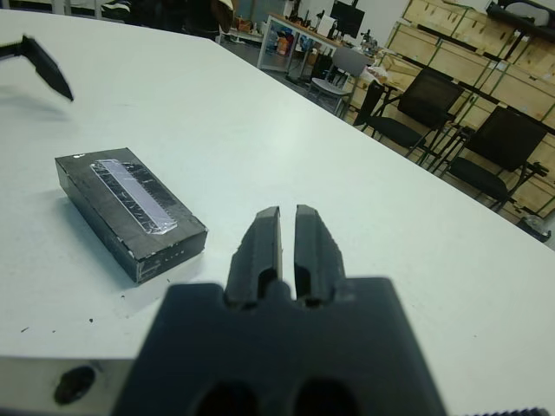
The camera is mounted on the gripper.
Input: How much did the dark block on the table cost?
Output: I can't tell the block's price from a photo.
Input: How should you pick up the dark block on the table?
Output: Grip it across its narrower sides.
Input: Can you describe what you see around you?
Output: My gripper is over a white tabletop, with a dark rectangular block that has a strip of shiny tape on top lying to the left. Farther back there are black chairs, a desk with a monitor, and large wooden crates or panels along the side of the room.
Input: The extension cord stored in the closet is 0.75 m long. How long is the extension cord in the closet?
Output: The extension cord is 0.75 m long.
Input: I'm about to grab the box at (130,213). How wide is it, in cm?
Output: 6.3
